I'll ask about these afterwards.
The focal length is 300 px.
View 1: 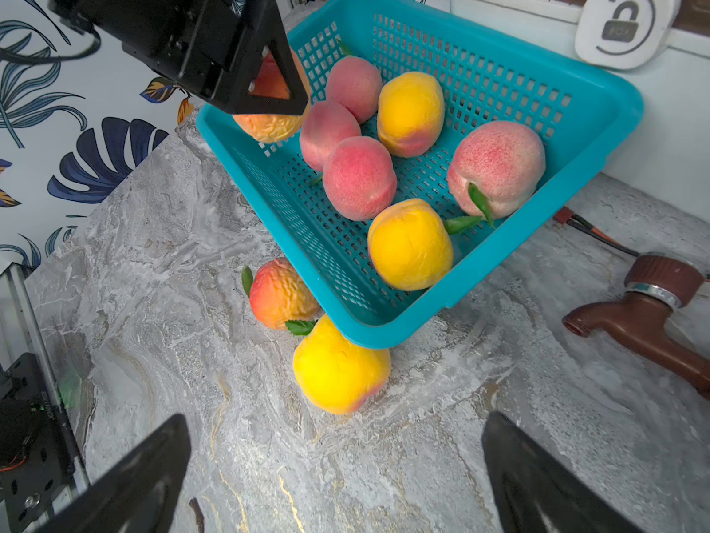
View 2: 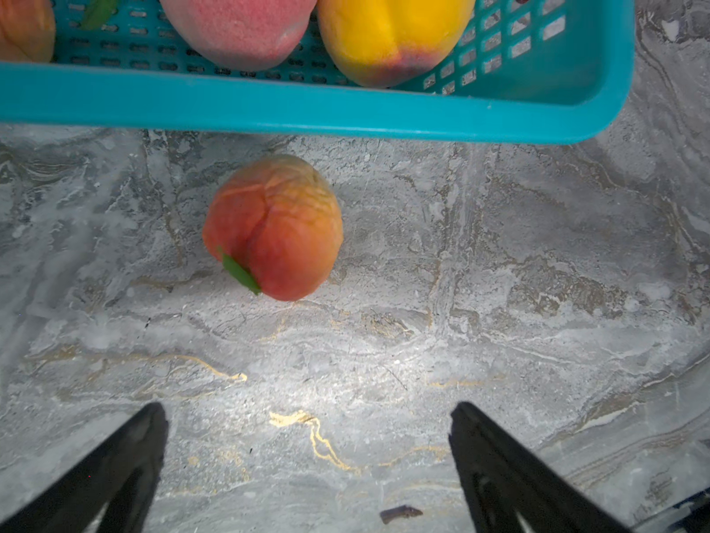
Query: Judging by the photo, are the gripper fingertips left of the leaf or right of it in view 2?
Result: right
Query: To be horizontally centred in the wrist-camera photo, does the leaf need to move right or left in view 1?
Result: left
